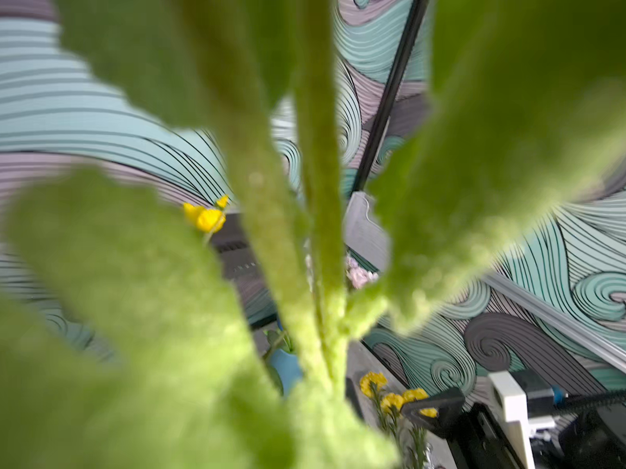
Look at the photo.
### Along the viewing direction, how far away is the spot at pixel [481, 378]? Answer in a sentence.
Relative to the camera, the spot at pixel [481, 378] sits at a depth of 68.7 cm.

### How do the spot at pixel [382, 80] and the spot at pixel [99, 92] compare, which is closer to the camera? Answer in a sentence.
Measured from the camera, the closer of the spot at pixel [382, 80] and the spot at pixel [99, 92] is the spot at pixel [99, 92].

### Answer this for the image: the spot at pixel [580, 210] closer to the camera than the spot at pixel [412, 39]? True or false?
True.

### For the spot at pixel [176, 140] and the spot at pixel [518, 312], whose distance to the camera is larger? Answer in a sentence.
In this photo, of the spot at pixel [176, 140] and the spot at pixel [518, 312], the more distant one is the spot at pixel [518, 312].

